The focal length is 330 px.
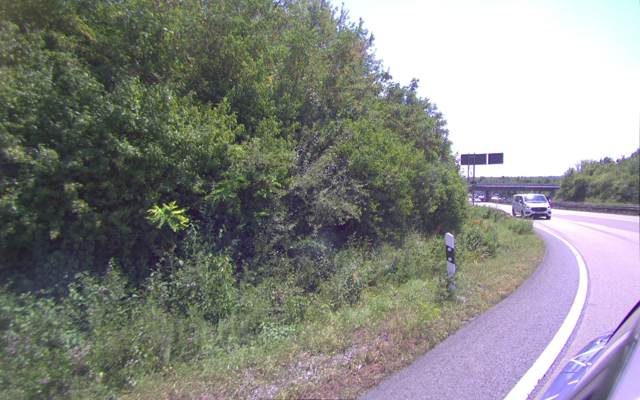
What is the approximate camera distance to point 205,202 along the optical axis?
5654mm

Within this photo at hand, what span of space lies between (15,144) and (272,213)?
375cm

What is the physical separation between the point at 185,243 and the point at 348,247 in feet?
12.8

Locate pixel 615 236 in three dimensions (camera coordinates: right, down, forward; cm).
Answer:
(1247, 162, 1379)

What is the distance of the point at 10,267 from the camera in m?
4.51

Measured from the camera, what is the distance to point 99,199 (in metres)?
5.06

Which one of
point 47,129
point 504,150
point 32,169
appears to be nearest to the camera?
point 32,169

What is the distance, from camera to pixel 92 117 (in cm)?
466

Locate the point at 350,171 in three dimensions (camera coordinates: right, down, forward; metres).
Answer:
(0.88, -0.60, 8.27)

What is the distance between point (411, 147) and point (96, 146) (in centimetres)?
952

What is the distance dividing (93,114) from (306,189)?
4.14m

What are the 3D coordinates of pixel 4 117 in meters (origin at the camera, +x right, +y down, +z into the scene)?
(-4.33, -1.05, 4.60)

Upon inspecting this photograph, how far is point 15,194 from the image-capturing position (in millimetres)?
4103

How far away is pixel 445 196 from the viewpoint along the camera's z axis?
12.3 metres

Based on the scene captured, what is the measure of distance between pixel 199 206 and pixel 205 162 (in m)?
0.78

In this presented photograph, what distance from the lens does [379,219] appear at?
29.6 ft

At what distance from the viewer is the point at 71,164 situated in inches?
172

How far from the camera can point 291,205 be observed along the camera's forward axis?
25.1 feet

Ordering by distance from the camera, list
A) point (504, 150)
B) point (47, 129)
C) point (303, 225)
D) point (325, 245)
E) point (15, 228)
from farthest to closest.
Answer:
point (504, 150) → point (325, 245) → point (303, 225) → point (47, 129) → point (15, 228)

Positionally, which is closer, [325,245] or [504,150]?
[325,245]

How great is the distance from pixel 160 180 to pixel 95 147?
985mm

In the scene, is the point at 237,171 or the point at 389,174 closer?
the point at 237,171

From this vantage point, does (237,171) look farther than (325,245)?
No
